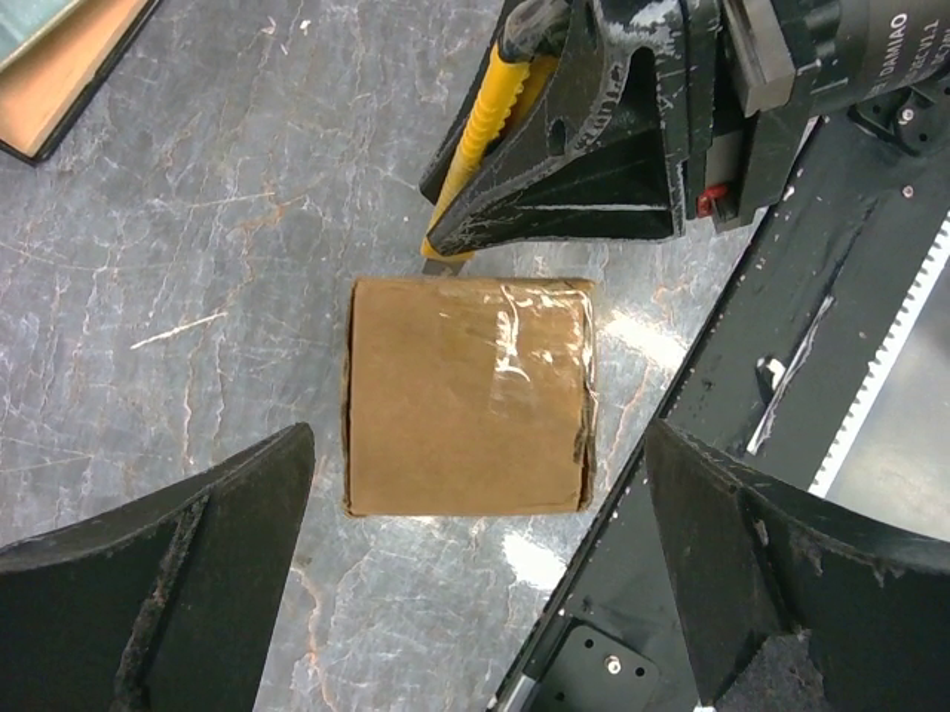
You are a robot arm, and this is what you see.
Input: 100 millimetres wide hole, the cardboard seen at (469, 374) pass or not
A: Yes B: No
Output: A
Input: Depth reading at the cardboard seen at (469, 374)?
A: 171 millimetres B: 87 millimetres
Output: A
